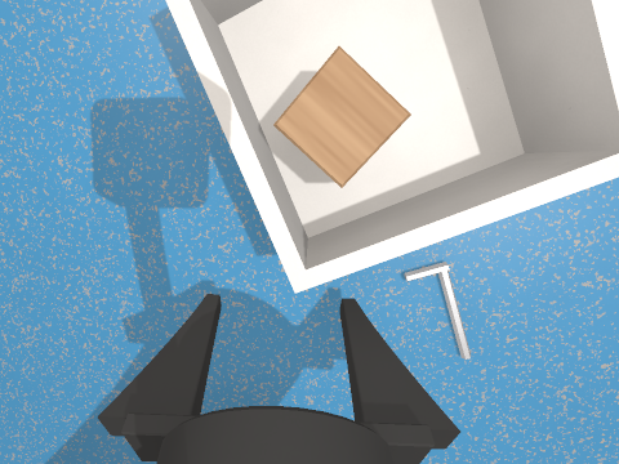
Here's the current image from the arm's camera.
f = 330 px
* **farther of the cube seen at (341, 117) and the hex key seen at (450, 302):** The hex key.
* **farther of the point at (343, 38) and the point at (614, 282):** The point at (614, 282).
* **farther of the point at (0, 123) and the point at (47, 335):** The point at (47, 335).
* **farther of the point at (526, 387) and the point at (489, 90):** The point at (526, 387).
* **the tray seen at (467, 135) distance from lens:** 6 in.
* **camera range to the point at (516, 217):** 6 in.
